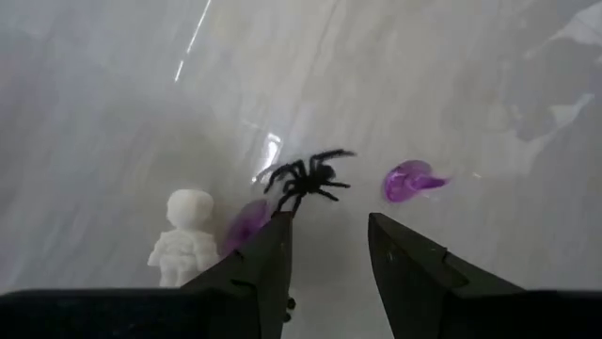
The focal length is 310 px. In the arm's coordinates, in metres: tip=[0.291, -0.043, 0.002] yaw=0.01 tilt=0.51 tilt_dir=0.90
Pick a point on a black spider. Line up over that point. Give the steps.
Black spider: pixel (306, 179)
Going straight down, the gripper lands at: (323, 223)
Gap right in the picture ≈ -0.007 m
Gap up in the picture ≈ 0.017 m
Picture right, in the arm's axes = (cos(yaw), sin(yaw)) = (cos(0.01), sin(0.01)) = (1.000, 0.010)
Picture up, in the arm's axes = (-sin(yaw), cos(yaw)) = (-0.010, 1.000)
Move = gap right × picture right + gap up × picture up = -0.007 × (1.000, 0.010) + 0.017 × (-0.010, 1.000) = (-0.007, 0.017) m
Target = tip + move = (0.291, -0.043) + (-0.007, 0.017) = (0.284, -0.026) m
Distance to move = √((-0.007)² + 0.017²) = 0.018 m
Lined up before the move (within 0.02 m)? 0.018 < 0.02, so yes
